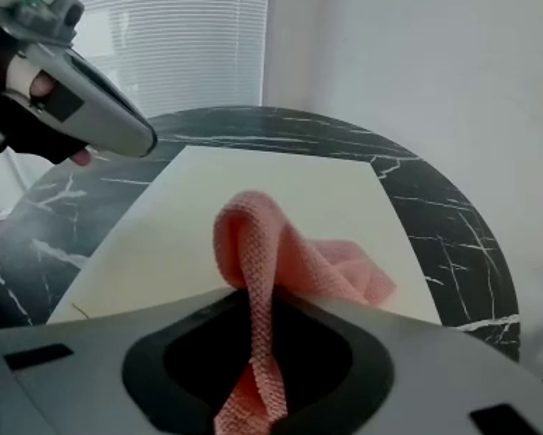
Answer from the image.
how far apart point (282, 239) and point (386, 188)
[A] 0.508 m
[B] 0.284 m
[C] 1.626 m
[D] 0.909 m
[B]
Point (107, 218) vs point (282, 239): how much deeper into the scene is the first?
[A] 0.121 m
[B] 0.059 m
[A]
how far behind point (110, 289), depth-wise, is point (345, 145)?
[A] 0.539 m
[B] 0.313 m
[B]
closer one? point (340, 190) / point (386, 188)
[A] point (386, 188)
[B] point (340, 190)
[B]
Distance, point (340, 190) to point (345, 145)?
[A] 0.276 m
[B] 0.147 m
[A]
How far is point (375, 28) from where the picture was taken?
[A] 2.098 m
[B] 0.597 m
[C] 1.119 m
[B]
